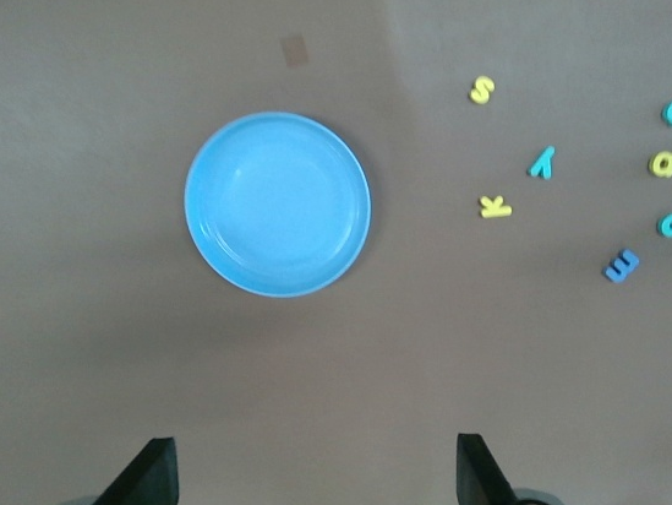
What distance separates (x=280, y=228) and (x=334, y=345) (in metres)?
0.156

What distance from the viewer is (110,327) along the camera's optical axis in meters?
0.570

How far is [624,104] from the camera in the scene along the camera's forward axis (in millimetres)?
502

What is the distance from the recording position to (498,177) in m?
0.522

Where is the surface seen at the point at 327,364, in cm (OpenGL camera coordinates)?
(-1.0, -13.7, -57.9)

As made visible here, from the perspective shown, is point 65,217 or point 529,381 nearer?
point 65,217

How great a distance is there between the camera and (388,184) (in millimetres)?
526

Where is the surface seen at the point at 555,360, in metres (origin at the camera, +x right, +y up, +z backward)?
(0.272, -0.134, -0.575)

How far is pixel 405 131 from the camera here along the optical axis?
51.2 centimetres

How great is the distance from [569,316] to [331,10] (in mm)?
438

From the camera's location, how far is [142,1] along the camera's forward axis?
48.3 cm

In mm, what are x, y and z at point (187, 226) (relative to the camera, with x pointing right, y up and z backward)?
(-166, 29, -538)

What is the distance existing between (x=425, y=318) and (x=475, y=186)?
0.535 feet

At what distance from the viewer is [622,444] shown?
1.981ft

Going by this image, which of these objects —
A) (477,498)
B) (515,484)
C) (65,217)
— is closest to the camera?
(477,498)

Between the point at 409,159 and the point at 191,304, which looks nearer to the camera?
the point at 409,159

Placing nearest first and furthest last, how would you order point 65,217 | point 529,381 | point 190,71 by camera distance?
1. point 190,71
2. point 65,217
3. point 529,381

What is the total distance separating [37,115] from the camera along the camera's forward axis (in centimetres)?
51.1

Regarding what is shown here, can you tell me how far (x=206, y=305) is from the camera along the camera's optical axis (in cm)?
56.2

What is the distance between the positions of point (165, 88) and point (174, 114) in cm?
2.7

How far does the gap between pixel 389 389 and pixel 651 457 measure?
0.370 m

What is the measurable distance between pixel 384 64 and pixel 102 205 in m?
0.344
